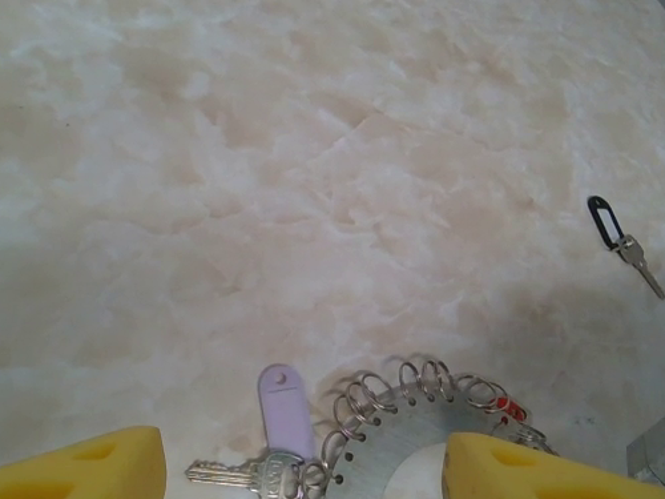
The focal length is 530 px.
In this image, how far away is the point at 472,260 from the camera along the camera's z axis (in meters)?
0.34

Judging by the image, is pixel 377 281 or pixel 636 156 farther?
pixel 636 156

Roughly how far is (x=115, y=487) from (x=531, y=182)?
0.39m

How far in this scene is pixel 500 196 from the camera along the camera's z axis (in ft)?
1.25

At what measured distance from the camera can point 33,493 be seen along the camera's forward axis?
69mm

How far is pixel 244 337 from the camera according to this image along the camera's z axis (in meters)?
0.26

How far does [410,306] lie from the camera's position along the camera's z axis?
30.6 cm

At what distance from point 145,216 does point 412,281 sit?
15.7cm

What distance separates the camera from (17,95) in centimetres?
27.1

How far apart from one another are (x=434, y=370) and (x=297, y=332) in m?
0.08

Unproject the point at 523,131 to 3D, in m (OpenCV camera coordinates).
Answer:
(0.151, -0.094, 0.426)

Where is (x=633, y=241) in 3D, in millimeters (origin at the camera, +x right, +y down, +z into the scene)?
(229, -6, 411)

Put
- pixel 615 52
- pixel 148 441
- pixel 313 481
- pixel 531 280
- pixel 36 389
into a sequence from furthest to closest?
pixel 615 52 > pixel 531 280 > pixel 313 481 > pixel 36 389 > pixel 148 441

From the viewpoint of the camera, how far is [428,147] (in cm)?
37.5

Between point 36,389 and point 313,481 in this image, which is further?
point 313,481

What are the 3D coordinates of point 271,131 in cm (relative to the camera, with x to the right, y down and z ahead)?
(-3.8, -7.4, 32.7)

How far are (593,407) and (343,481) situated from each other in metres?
0.17

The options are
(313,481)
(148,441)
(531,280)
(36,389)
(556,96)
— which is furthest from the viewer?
(556,96)

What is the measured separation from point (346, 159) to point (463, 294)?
11.3 cm

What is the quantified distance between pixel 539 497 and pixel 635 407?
322 millimetres

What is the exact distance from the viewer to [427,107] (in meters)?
0.40

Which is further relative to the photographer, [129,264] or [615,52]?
[615,52]

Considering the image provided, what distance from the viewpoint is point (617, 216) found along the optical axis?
423 millimetres
